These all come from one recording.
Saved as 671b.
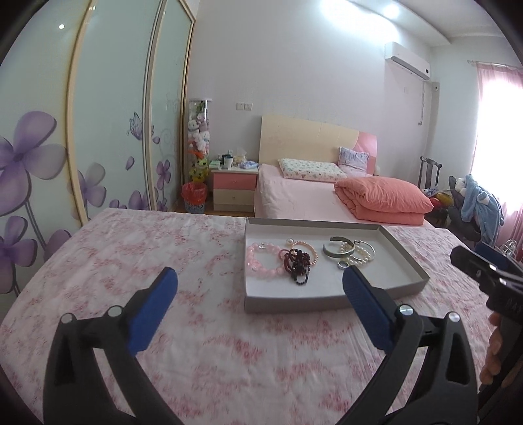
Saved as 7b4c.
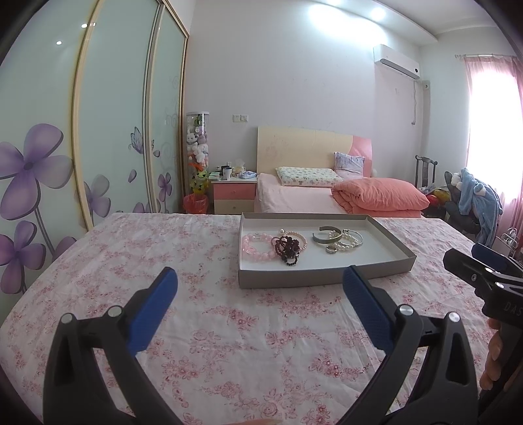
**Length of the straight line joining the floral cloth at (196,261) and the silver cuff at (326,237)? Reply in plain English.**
27.8 centimetres or so.

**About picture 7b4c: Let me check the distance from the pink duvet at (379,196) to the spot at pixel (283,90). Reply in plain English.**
Best guess: 165.1 centimetres.

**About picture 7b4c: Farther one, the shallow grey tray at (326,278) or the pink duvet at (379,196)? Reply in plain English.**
The pink duvet is further.

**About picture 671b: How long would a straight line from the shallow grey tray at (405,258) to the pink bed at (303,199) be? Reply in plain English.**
Somewhere around 113.9 centimetres.

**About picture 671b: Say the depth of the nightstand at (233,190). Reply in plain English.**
Somewhere near 204.4 centimetres.

